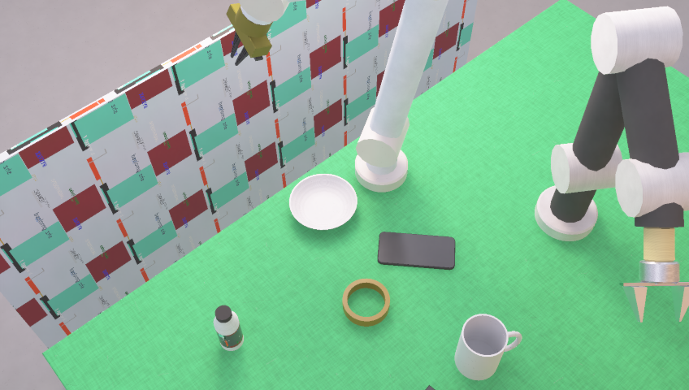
Can you tell me which is farther away, the bottle at pixel (227, 328) or the bowl at pixel (322, 201)?
(A) the bowl (B) the bottle
(A)
How far from the bottle at pixel (227, 328) is the bowl at pixel (322, 201)?
(A) 1.3 ft (B) 0.2 ft (C) 0.4 ft (D) 0.7 ft
(A)
How far apart are pixel (470, 208) and pixel (546, 194) in real space, point to point?
(A) 0.9 ft (B) 0.5 ft
(B)
